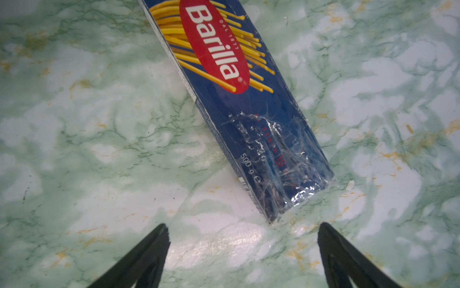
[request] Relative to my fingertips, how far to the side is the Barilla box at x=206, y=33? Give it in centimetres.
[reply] Left: 2.5 centimetres
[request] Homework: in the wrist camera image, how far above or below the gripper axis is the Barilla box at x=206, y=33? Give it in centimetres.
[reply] Up: 10.0 centimetres
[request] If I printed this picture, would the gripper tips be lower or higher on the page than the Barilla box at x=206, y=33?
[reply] Lower
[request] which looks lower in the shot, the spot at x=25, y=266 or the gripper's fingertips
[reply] The spot at x=25, y=266
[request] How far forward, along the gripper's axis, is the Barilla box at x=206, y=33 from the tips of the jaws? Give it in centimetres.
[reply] 7.7 centimetres
